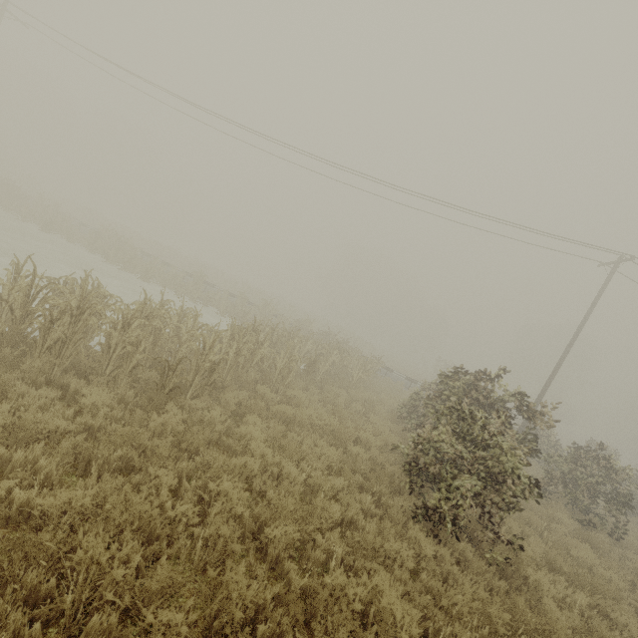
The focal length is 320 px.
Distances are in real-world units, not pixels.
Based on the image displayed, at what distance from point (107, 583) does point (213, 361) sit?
15.6 feet

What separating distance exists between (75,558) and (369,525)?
427 centimetres

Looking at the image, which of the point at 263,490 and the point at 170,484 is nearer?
the point at 170,484

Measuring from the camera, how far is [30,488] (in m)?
3.69

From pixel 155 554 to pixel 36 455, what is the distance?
188 centimetres

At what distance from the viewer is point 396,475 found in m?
7.63

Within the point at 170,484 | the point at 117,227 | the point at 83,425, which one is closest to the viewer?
the point at 170,484

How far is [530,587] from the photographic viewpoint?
19.5ft

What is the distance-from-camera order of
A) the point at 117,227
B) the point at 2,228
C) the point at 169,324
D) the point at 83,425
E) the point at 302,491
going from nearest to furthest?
the point at 83,425 → the point at 302,491 → the point at 169,324 → the point at 2,228 → the point at 117,227

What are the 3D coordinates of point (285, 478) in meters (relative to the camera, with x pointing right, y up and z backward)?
(-0.61, -2.93, -5.84)

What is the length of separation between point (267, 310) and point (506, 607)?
20.5 meters

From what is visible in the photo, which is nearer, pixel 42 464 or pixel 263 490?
pixel 42 464

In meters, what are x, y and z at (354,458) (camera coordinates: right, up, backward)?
(0.88, -3.48, -7.97)

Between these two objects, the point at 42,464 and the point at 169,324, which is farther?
the point at 169,324

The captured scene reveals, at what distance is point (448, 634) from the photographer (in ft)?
12.5

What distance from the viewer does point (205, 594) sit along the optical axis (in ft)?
11.4
